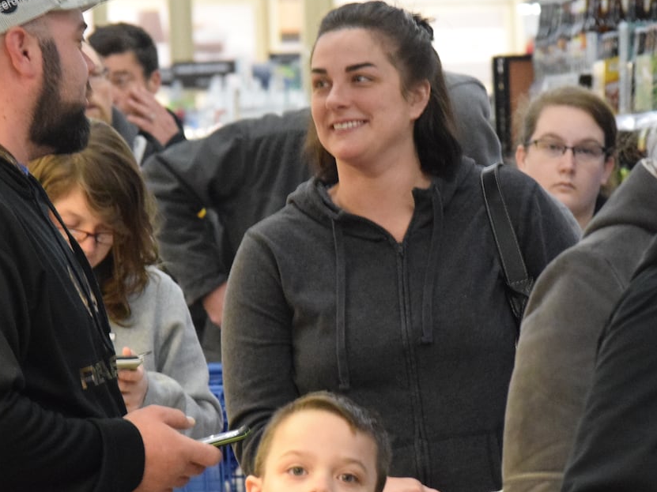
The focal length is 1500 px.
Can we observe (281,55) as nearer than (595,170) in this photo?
No

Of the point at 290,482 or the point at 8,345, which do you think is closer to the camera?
the point at 8,345

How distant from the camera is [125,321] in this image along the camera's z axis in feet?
10.8

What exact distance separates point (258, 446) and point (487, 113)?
168 centimetres

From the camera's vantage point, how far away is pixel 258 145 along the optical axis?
15.4ft

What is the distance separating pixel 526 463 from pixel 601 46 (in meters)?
4.27

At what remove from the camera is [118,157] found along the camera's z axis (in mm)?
3243

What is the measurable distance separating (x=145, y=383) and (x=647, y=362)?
1316mm

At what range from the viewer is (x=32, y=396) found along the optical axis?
7.02 feet

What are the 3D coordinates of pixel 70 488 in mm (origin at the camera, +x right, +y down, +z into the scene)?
(-360, 339, 2103)

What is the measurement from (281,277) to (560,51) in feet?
12.4

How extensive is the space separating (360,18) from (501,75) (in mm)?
4189

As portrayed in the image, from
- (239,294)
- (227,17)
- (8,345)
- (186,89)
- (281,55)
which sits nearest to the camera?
(8,345)

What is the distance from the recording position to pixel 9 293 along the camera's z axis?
2.07 metres

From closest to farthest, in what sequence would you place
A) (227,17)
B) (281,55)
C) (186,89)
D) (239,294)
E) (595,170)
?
(239,294) < (595,170) < (186,89) < (281,55) < (227,17)

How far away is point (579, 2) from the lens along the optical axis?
631 centimetres

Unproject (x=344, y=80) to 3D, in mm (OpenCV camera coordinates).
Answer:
(32, -332, 2994)

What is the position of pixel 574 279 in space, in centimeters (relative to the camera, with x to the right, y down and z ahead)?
(33, 5, 200)

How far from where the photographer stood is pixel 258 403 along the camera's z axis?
115 inches

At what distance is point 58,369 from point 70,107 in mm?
432

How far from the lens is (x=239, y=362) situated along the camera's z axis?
2942mm

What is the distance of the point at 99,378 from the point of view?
2252 millimetres

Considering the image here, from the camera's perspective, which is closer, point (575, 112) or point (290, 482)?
point (290, 482)
